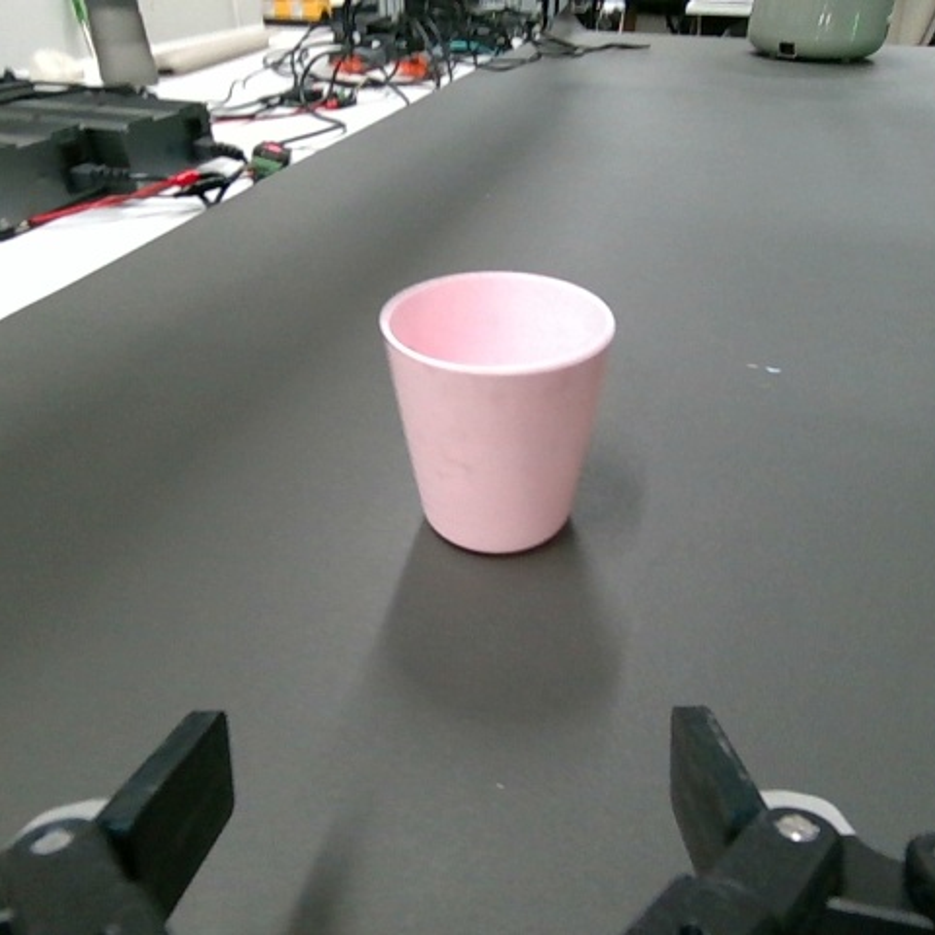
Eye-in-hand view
The true width of the pink cup is 67 mm.
The actual length of the pink cup is close to 99 mm.
The depth of the pink cup is 284 mm.
